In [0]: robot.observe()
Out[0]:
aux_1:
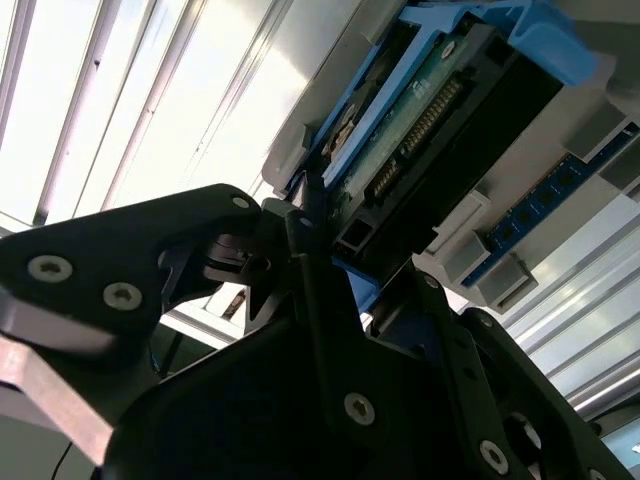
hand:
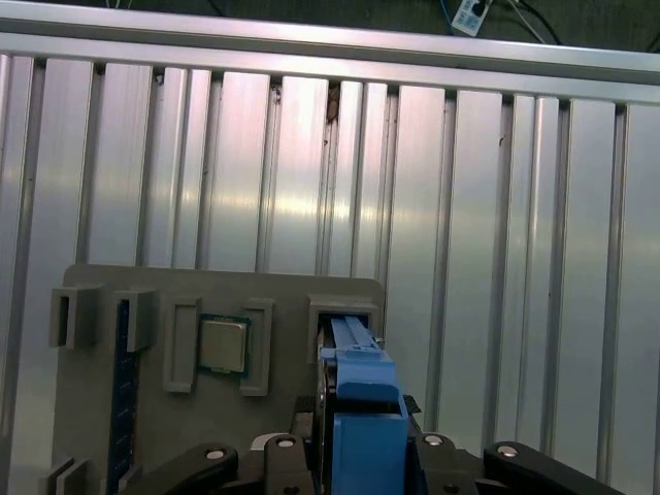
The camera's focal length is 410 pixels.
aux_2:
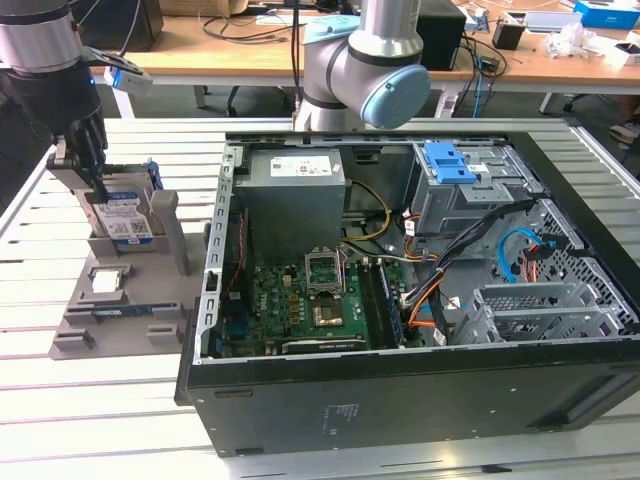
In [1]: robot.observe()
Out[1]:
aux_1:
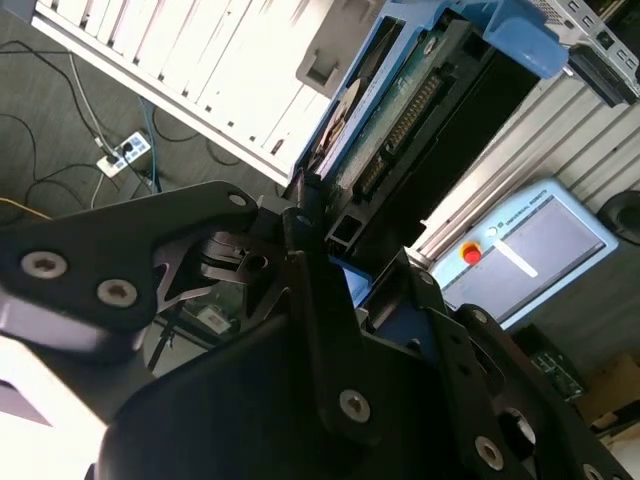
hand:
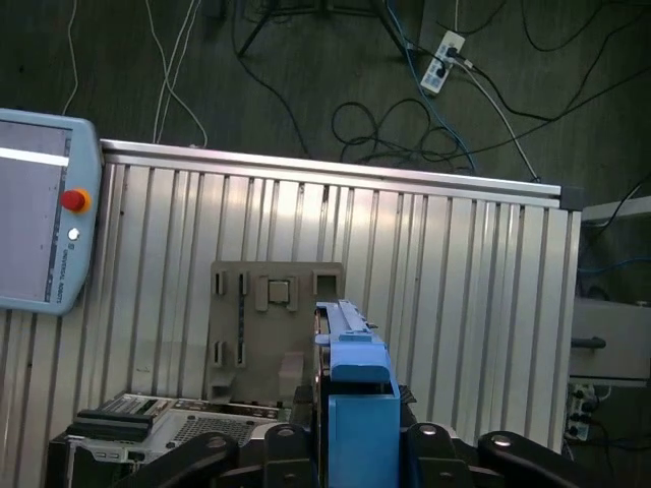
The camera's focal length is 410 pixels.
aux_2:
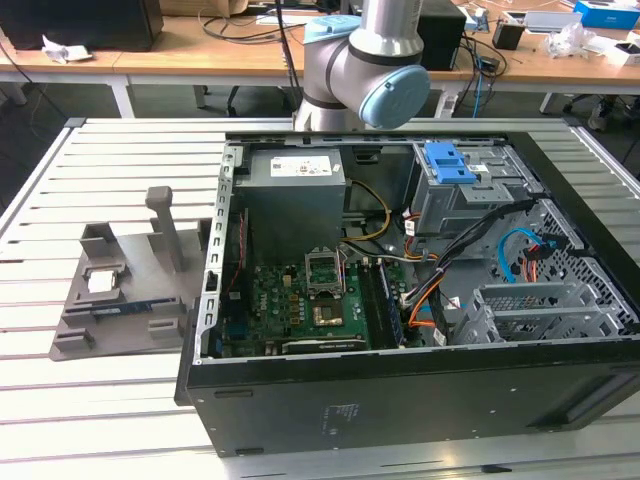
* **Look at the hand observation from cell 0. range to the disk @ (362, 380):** 11.9 cm
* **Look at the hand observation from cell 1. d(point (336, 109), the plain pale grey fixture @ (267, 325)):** 109.0 cm
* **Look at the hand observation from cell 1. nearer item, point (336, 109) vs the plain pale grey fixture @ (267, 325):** the plain pale grey fixture @ (267, 325)
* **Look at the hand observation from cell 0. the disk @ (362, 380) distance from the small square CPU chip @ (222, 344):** 15.3 cm
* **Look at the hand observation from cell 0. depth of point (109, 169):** 27.3 cm
